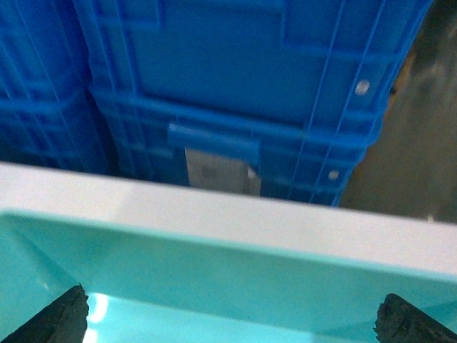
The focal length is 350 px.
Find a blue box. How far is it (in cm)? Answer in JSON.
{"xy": [306, 65], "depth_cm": 29.6}
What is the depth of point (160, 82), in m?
0.36
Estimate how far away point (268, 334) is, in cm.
27.5
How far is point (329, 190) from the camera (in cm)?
39.8
